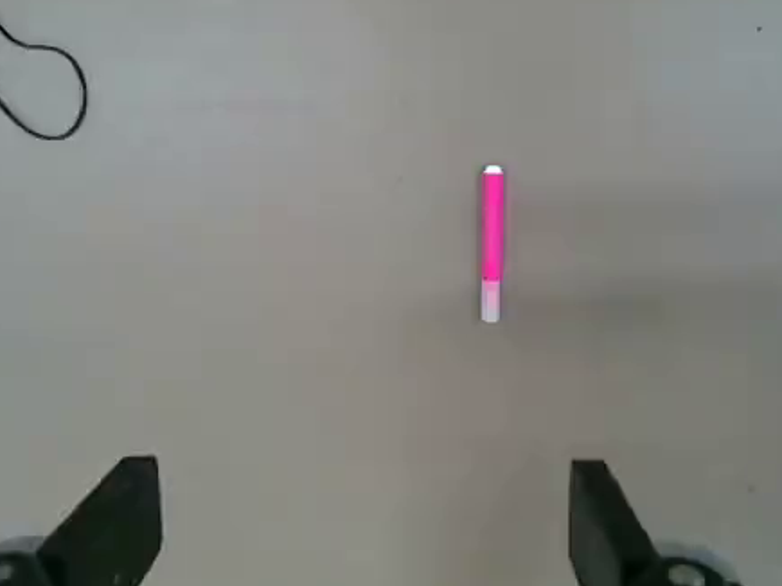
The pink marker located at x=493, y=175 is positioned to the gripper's right.
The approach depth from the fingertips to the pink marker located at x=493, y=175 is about 43.5 cm.
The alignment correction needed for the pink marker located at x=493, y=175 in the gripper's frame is 7.3 cm to the right and 5.3 cm up.
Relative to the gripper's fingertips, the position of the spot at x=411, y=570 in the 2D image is lower.
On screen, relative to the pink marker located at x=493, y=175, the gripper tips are lower.
